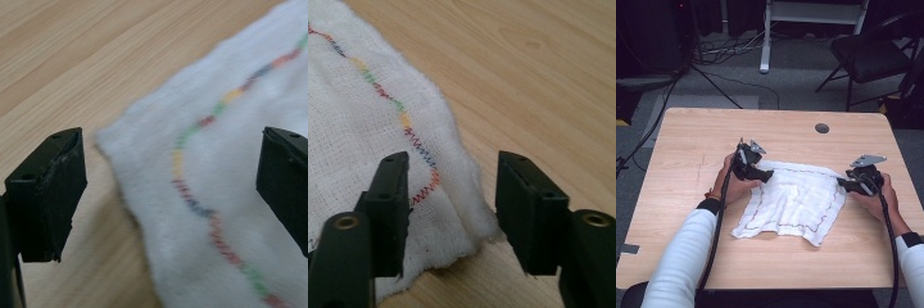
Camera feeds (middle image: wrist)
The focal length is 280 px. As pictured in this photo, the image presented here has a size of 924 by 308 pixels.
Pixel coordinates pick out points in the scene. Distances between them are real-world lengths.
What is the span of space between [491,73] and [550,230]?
11.1cm

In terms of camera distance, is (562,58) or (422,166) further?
(562,58)

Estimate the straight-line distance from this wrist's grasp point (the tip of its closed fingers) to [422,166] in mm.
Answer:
15

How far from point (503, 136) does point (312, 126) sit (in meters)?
0.092

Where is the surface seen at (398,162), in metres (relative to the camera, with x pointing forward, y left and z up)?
(0.092, 0.021, -0.003)

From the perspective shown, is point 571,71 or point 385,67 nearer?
point 385,67

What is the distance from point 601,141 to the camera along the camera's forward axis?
15.8 centimetres

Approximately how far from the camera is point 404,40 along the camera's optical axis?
16.1cm

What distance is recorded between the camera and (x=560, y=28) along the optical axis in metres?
0.196

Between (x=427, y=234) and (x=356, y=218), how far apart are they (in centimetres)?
3.7

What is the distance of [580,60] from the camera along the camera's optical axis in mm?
185

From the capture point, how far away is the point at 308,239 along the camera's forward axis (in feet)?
0.296

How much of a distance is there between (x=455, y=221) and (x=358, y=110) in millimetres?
69

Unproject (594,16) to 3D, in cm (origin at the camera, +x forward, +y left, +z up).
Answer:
(21.1, -9.4, 9.9)

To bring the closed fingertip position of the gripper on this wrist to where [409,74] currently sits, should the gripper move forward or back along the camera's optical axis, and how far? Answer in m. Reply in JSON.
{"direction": "forward", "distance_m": 0.038}

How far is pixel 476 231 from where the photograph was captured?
0.104 meters

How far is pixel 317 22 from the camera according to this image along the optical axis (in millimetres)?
157

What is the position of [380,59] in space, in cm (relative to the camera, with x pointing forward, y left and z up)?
(15.0, 4.5, 5.2)

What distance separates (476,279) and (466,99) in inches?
3.48

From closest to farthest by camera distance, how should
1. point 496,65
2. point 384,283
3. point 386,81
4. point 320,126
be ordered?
1. point 384,283
2. point 320,126
3. point 386,81
4. point 496,65

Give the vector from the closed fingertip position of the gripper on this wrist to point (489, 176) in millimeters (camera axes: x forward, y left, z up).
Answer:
(6, -16, -1)

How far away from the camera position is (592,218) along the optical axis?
0.074 meters

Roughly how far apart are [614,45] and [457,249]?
17.9 cm

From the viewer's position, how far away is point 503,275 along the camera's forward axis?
0.376 ft

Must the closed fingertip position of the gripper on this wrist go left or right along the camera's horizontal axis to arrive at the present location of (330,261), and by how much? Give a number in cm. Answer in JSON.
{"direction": "left", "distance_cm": 2.2}

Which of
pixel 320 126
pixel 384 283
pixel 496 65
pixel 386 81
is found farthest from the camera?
pixel 496 65

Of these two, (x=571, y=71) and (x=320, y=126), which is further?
(x=571, y=71)
